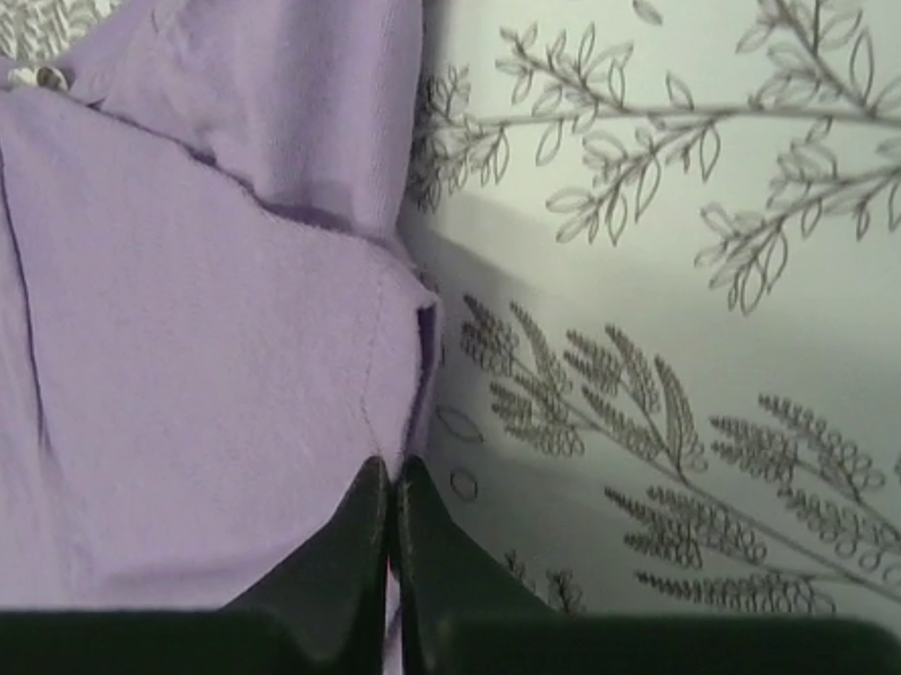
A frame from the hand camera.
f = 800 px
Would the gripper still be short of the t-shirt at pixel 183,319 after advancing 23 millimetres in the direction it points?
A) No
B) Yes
B) Yes
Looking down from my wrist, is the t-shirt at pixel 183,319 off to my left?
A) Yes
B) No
A) Yes
